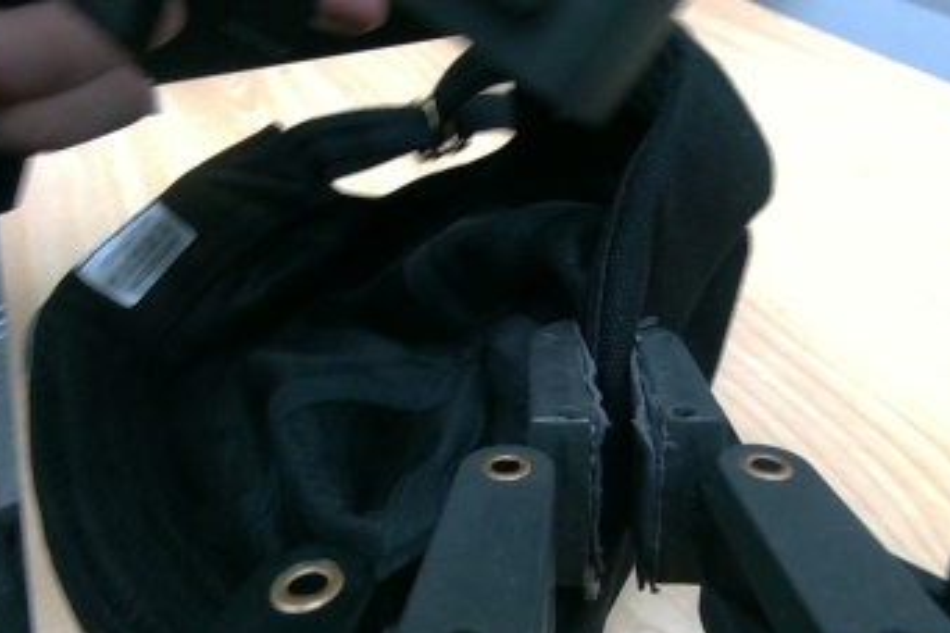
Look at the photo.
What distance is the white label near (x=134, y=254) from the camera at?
18 centimeters
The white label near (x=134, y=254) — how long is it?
3 centimeters
